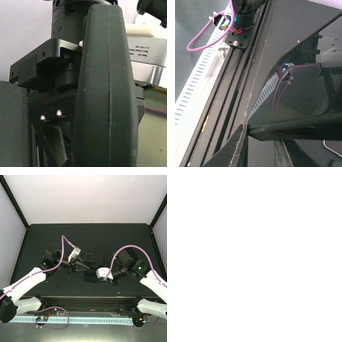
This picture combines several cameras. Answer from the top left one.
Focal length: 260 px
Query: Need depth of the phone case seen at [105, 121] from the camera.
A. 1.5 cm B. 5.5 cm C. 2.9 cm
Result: B
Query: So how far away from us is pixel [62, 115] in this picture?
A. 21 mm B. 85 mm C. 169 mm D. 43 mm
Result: C
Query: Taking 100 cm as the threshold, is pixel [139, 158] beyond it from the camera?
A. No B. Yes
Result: A
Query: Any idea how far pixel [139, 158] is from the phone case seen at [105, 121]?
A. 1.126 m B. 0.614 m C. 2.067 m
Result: B
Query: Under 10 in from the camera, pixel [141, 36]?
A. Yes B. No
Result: A
